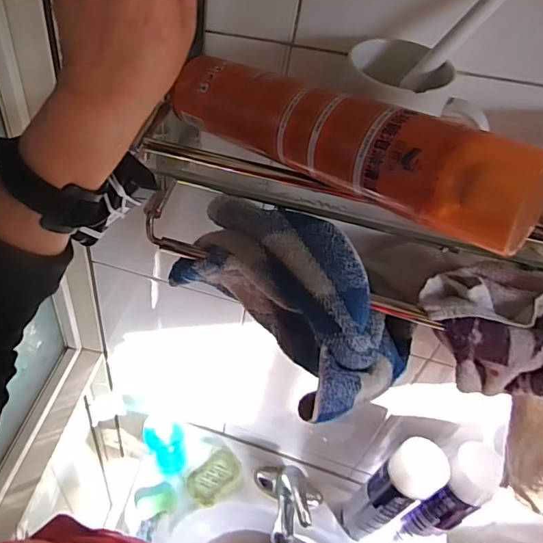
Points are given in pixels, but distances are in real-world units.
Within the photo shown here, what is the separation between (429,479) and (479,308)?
369 mm

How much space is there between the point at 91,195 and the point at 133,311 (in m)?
1.07

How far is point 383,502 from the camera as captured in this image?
2.722ft

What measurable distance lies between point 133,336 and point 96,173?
833mm

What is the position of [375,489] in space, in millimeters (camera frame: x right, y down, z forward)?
(141, 314, 849)

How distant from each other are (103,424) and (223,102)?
0.98 metres

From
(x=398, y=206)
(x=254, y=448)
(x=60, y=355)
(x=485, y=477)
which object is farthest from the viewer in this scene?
(x=254, y=448)

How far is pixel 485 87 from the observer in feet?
1.39

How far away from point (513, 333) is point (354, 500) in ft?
1.98

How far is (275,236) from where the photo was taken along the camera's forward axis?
450mm

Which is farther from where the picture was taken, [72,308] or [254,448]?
[254,448]

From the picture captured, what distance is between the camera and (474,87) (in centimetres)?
42.3

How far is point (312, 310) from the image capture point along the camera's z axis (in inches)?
17.13

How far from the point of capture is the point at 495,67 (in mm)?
439

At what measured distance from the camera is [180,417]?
1.05 meters

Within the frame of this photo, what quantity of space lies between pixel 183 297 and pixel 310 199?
969 millimetres

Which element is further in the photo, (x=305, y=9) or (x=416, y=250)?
(x=416, y=250)

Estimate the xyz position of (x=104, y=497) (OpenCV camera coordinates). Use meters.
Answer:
(-0.479, 0.608, 1.409)

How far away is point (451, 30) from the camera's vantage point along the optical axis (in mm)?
365

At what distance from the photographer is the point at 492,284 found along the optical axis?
496 mm

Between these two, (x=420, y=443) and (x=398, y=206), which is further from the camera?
(x=420, y=443)

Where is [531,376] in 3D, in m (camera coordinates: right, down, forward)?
(0.217, 0.082, 0.497)

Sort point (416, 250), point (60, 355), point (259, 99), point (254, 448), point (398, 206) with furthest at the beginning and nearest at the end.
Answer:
point (254, 448), point (60, 355), point (416, 250), point (259, 99), point (398, 206)
